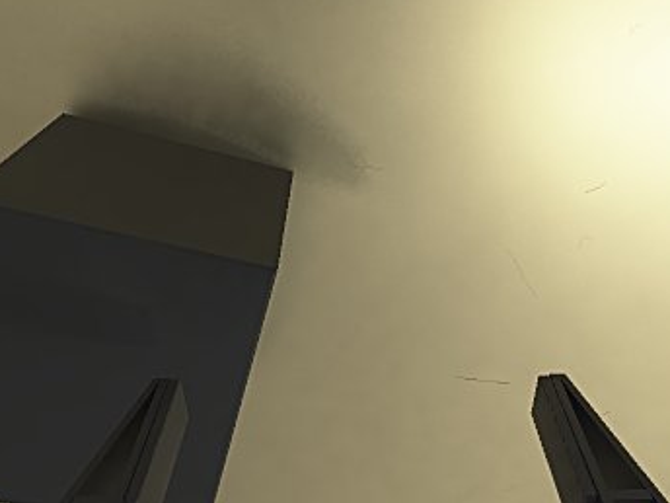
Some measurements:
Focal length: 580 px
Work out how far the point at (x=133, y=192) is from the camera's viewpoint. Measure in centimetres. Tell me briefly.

13.6 centimetres or so.

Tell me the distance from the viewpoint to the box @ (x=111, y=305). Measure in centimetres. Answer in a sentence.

I'd estimate 13.0 centimetres.

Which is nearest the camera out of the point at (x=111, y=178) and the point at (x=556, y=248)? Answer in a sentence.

The nearer one is the point at (x=111, y=178).

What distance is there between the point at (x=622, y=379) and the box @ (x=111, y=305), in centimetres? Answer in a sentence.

The distance is about 17.8 centimetres.

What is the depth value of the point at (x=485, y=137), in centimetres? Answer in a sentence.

Its depth is about 16.3 centimetres.

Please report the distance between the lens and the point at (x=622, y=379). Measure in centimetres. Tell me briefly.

21.3 centimetres, roughly.

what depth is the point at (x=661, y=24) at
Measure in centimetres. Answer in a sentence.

The depth is 14.6 centimetres.

